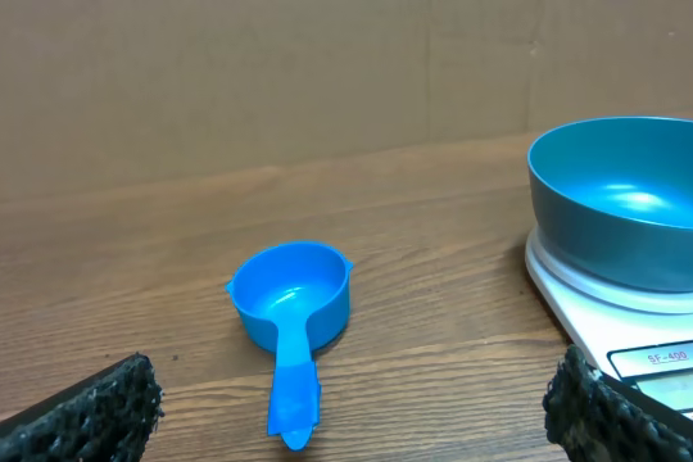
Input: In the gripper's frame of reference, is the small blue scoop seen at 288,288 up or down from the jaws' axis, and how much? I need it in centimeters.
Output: The up/down offset of the small blue scoop seen at 288,288 from the tool axis, in gripper coordinates, is 12.3 centimeters down.
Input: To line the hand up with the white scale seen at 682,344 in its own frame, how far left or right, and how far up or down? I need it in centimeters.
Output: To line the gripper up with the white scale seen at 682,344 in its own frame, it should move 19.7 centimeters to the right and 10.2 centimeters down.
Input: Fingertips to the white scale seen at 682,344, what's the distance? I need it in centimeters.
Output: Close to 25.6 centimeters.
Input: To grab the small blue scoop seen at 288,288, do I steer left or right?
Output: My answer: left.
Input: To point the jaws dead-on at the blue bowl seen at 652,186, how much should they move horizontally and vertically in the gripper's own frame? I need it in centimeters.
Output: The alignment correction needed for the blue bowl seen at 652,186 in the gripper frame is 24.3 centimeters to the right and 4.6 centimeters down.
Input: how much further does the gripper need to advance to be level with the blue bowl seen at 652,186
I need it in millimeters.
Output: Approximately 257 millimeters.
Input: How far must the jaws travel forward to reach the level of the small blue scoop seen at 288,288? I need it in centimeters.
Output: 22.1 centimeters ahead.
